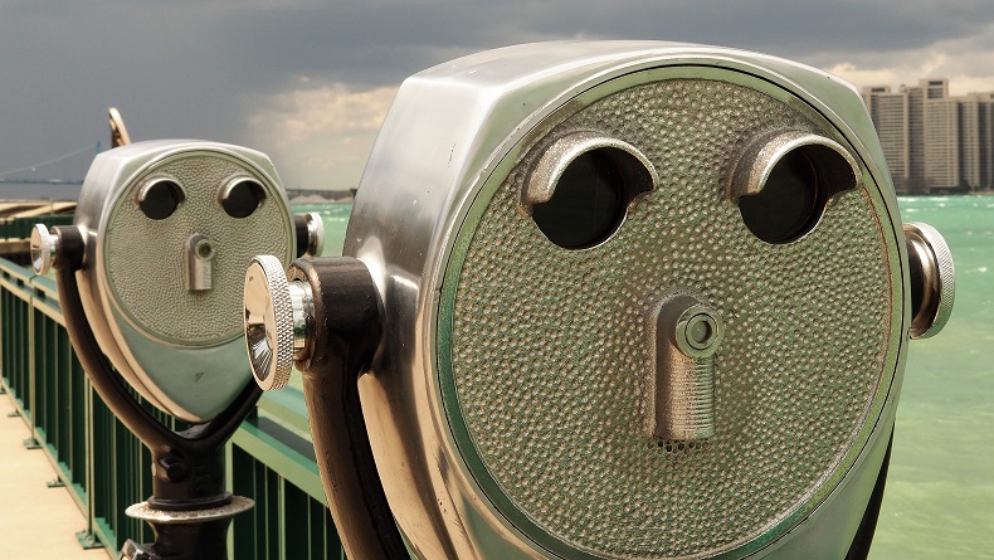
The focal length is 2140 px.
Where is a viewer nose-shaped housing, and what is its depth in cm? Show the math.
Position in the image: (176, 264)
Edge pixels: (169, 410), (181, 141)
Apparent span = √((181 − 169)² + (410 − 141)²) = 269 px
Real span ≈ 34.4 cm
Depth = focal length × real span ÷ apparent span = 2140 × 34.4 ÷ 269 = 273.7 cm
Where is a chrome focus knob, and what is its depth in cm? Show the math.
Position in the image: (276, 321)
Edge pixels: (273, 257), (277, 389)
Apparent span = √((277 − 273)² + (389 − 257)²) = 132 px
Real span ≈ 9.5 cm
Depth = focal length × real span ÷ apparent span = 2140 × 9.5 ÷ 132 = 154.0 cm
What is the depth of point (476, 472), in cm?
150.1
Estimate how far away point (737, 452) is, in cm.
157.3
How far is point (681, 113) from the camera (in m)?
1.539
